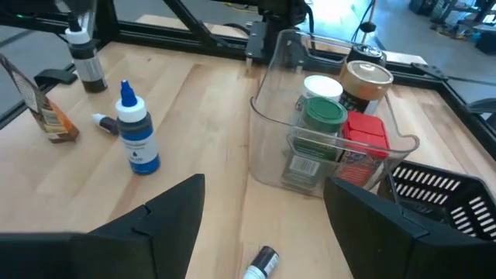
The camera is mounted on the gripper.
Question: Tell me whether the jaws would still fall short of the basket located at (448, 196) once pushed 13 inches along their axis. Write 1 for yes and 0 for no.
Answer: 0

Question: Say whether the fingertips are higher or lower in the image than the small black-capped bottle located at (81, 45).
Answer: lower

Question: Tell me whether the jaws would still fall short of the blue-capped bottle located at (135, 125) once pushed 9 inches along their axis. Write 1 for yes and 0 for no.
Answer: 0

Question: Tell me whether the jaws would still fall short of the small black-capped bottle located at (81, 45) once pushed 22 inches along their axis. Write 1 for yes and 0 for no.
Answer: 0

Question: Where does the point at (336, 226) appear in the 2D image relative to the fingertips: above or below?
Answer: below

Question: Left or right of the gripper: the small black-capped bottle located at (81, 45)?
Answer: left

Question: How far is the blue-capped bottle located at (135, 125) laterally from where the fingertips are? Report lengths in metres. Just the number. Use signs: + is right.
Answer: -0.123

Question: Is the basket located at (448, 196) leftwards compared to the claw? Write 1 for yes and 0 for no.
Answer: 0

